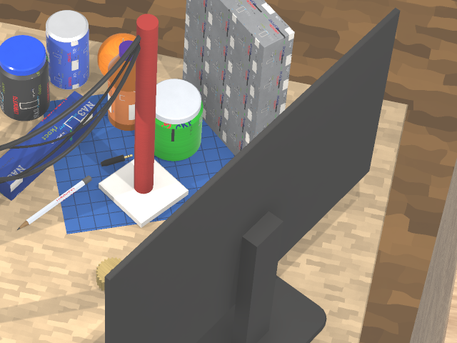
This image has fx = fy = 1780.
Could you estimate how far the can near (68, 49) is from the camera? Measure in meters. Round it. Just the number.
2.7
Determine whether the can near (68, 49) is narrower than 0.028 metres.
No
